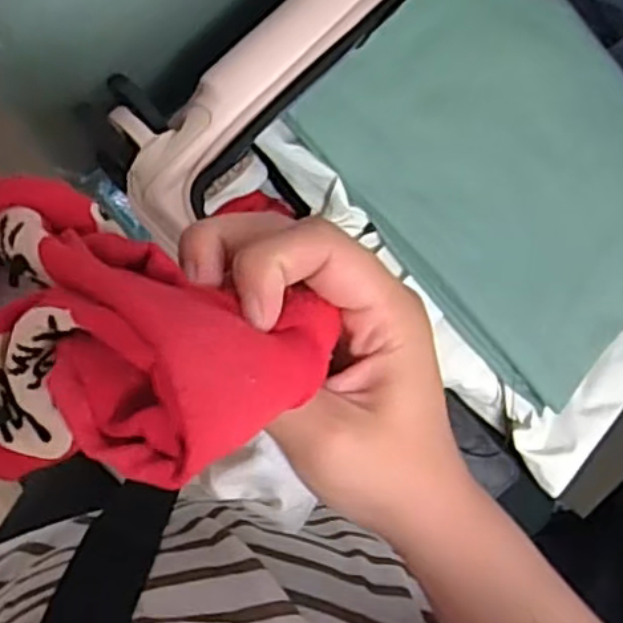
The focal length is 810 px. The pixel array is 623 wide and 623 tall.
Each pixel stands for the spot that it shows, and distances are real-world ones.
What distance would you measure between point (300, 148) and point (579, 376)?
12.87 inches

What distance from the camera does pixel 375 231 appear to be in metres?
0.72

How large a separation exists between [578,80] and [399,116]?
0.537 feet

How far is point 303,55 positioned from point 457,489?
1.377 feet

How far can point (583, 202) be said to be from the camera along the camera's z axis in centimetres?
74.5

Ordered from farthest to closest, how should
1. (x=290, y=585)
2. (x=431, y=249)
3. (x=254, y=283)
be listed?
(x=431, y=249), (x=290, y=585), (x=254, y=283)

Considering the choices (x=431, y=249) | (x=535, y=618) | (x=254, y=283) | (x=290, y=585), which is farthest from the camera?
(x=431, y=249)

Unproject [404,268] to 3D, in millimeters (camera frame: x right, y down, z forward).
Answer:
(82, -36, 720)

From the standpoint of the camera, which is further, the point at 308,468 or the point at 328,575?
the point at 328,575

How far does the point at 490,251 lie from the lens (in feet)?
2.40

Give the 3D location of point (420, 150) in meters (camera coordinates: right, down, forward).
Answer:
(0.095, -0.139, 0.727)

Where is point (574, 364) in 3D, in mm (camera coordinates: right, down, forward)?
(241, 49, 744)

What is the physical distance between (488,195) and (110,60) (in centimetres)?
33.6

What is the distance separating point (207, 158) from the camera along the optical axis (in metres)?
0.60

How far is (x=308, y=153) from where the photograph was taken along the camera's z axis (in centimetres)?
69.3

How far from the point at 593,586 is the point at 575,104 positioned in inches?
17.40

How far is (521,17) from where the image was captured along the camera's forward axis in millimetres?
733

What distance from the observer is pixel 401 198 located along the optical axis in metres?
0.72

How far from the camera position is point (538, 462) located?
76.0cm

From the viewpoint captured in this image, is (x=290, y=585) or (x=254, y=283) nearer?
(x=254, y=283)

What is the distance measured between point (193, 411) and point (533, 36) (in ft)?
2.09

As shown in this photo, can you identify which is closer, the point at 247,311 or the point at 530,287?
the point at 247,311

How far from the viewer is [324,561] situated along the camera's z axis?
363 millimetres
